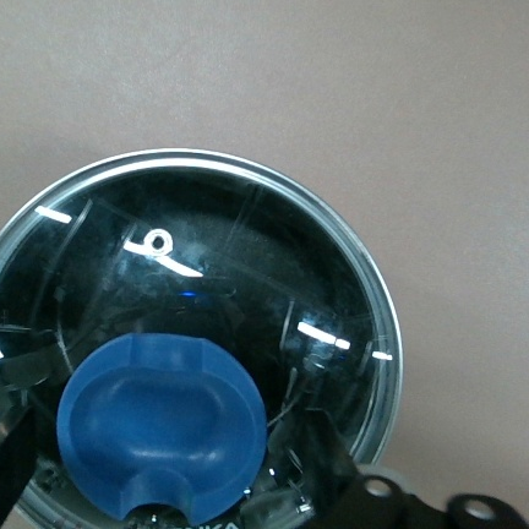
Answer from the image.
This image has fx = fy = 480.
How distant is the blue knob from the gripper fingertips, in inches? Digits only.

1.1

